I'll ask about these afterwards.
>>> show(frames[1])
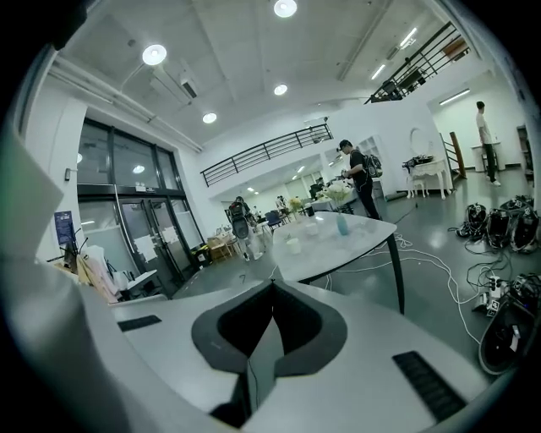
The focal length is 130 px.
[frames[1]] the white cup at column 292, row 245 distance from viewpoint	0.70 m
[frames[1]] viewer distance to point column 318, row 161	5.93 m
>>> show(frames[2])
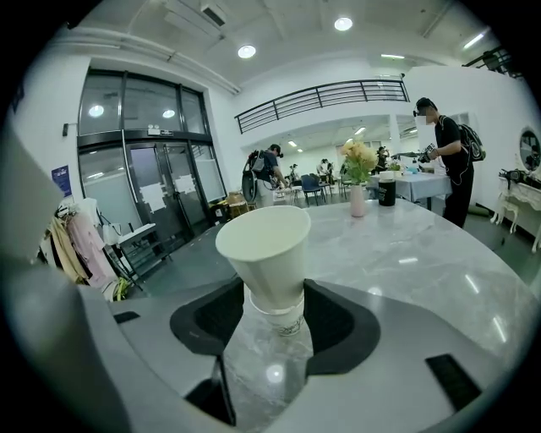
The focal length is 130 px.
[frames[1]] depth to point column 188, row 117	3.56 m
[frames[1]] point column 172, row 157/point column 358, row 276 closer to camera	point column 358, row 276
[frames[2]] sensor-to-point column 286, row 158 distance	5.92 m
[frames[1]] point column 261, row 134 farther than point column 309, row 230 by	4.24 m
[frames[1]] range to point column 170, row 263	2.64 m
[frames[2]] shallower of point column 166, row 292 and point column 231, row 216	point column 166, row 292
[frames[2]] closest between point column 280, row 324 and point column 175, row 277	point column 280, row 324
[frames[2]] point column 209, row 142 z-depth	3.43 m
